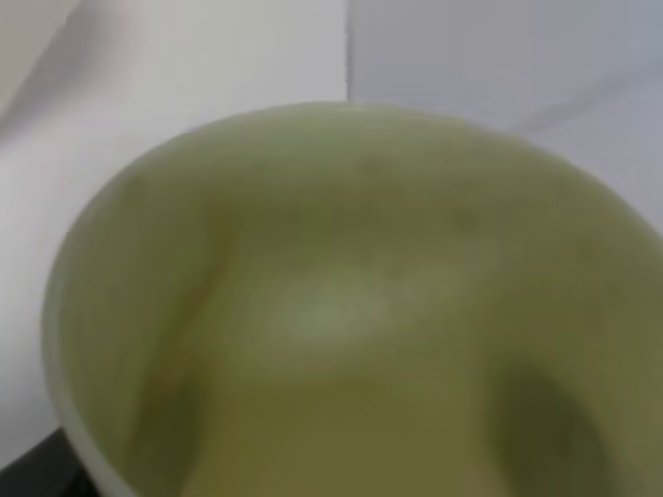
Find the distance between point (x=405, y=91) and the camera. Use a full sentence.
Looking through the camera, point (x=405, y=91) is about 23.1 inches away.
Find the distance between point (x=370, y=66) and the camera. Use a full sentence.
Looking through the camera, point (x=370, y=66) is about 21.6 inches away.
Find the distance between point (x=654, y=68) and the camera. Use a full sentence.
Looking through the camera, point (x=654, y=68) is about 21.5 inches away.
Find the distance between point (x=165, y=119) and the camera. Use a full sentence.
Looking through the camera, point (x=165, y=119) is about 12.6 inches away.
